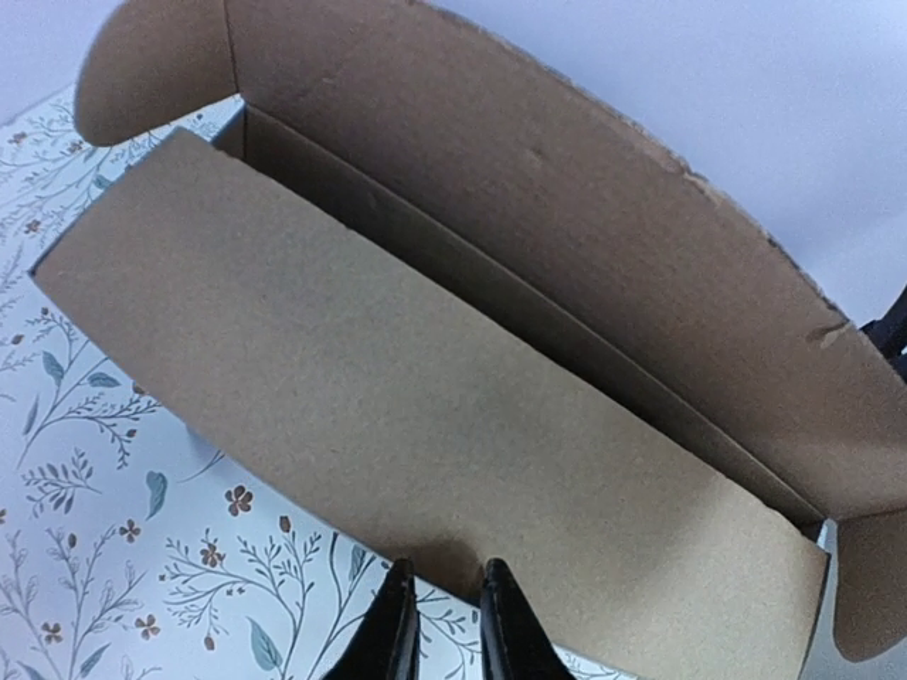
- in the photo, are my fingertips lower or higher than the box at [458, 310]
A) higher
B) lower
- B) lower
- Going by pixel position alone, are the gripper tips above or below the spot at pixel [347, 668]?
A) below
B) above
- B) above
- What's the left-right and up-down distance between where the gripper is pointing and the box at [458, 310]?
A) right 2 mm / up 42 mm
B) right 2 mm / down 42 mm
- A) right 2 mm / up 42 mm
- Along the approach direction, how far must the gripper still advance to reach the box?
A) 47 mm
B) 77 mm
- A) 47 mm
